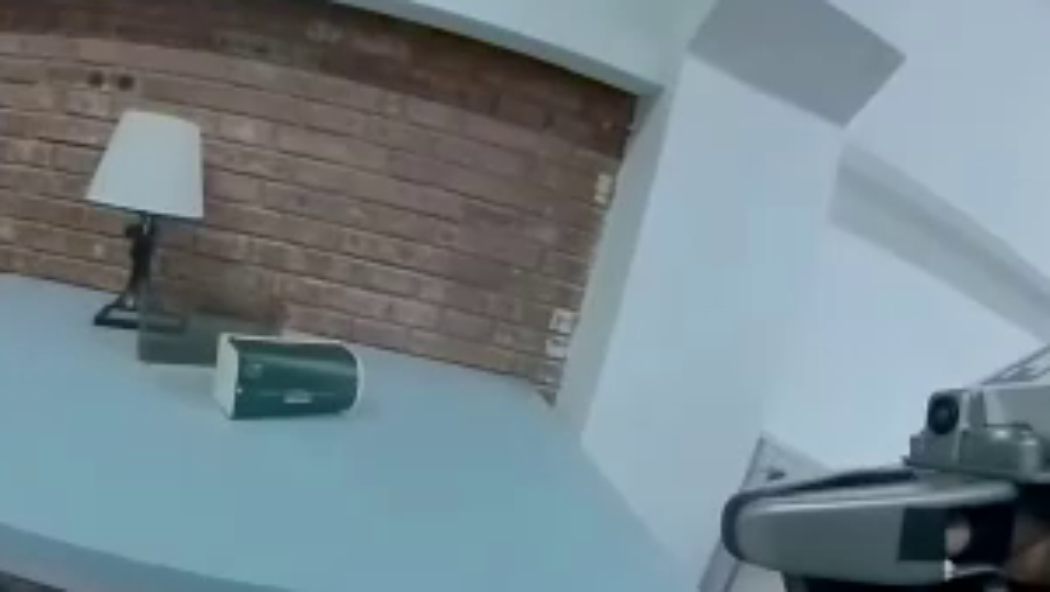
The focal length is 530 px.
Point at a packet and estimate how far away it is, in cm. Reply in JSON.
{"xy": [288, 376], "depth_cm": 59.9}
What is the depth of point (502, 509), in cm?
54.7
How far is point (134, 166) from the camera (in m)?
0.765
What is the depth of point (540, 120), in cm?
106.0
